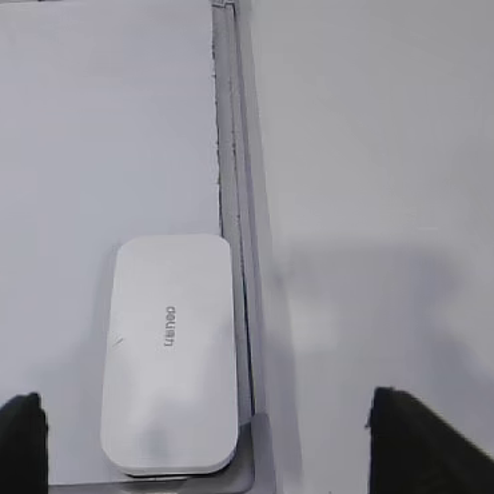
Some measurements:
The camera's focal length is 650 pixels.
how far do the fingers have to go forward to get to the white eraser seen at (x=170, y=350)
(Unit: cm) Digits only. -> 17.3
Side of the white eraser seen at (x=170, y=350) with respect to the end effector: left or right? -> left
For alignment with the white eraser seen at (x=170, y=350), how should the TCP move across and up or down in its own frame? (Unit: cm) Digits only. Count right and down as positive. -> (-1.4, 7.9)
